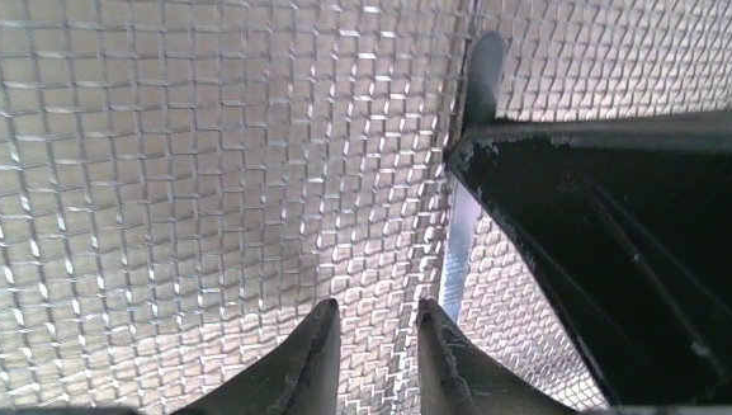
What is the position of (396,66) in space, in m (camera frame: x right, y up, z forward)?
(0.007, 0.034, 0.134)

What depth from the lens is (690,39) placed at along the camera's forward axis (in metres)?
0.191

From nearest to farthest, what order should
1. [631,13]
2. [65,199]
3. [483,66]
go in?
[65,199] → [483,66] → [631,13]

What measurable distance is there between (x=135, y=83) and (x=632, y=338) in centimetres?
11.2

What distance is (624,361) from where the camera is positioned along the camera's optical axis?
4.31 inches

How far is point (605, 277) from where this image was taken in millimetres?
116

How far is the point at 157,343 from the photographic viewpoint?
5.33 inches

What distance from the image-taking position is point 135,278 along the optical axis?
0.124 metres

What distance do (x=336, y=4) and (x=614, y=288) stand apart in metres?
0.085

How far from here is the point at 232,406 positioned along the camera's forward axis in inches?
2.97

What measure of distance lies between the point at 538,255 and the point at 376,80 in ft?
0.187

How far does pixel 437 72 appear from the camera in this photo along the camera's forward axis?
5.55 inches

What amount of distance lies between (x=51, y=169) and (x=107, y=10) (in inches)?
1.24

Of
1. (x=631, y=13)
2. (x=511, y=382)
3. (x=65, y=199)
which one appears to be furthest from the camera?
(x=631, y=13)

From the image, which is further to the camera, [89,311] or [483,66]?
[483,66]

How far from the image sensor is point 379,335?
0.177 metres

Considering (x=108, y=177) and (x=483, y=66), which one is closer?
(x=108, y=177)

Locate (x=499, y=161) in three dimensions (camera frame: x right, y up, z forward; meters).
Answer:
(0.033, 0.011, 0.134)

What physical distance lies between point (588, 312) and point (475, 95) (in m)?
0.065

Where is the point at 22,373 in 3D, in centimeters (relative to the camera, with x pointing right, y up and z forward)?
(-7.6, -3.7, 12.0)

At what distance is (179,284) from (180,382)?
0.032 metres

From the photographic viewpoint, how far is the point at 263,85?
0.120 metres

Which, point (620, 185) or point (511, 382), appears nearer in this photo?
point (511, 382)
